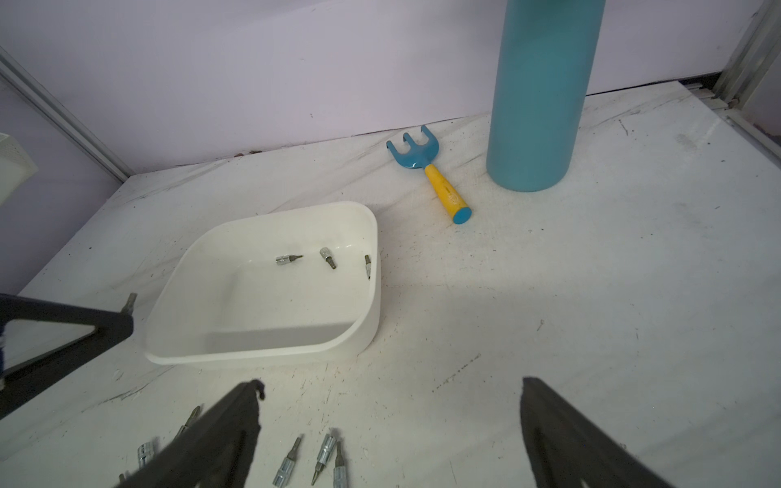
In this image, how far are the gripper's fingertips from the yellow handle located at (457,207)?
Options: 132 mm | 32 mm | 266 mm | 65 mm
266 mm
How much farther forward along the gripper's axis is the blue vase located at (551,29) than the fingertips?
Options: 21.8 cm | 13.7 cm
21.8 cm
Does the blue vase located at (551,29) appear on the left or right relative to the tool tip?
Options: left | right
right
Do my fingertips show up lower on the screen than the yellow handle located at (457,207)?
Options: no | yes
yes
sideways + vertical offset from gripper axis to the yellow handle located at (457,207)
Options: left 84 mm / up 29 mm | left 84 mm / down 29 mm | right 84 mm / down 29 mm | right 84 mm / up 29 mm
right 84 mm / down 29 mm
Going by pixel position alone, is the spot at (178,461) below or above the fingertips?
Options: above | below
below
